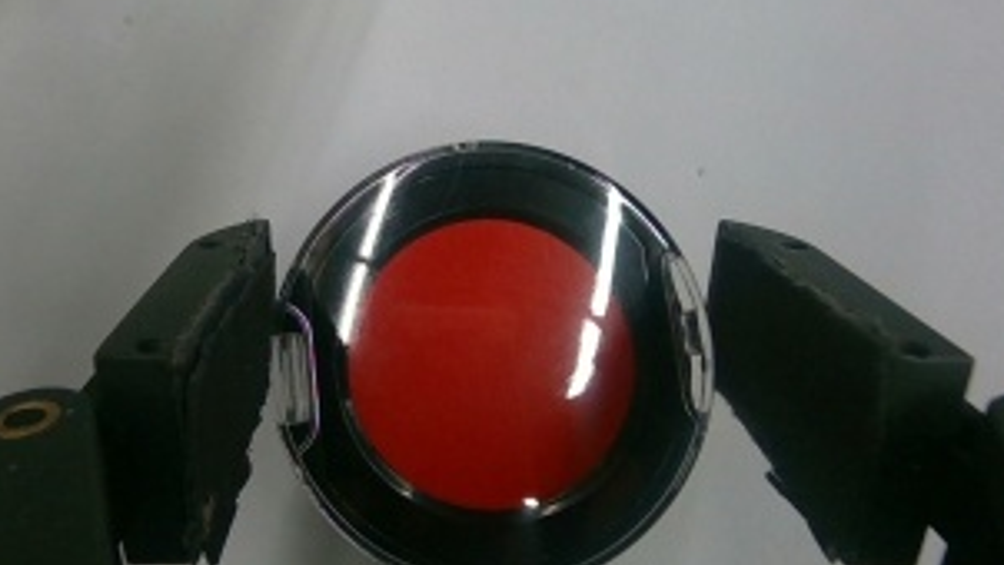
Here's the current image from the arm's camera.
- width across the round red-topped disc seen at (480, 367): 3.4 centimeters
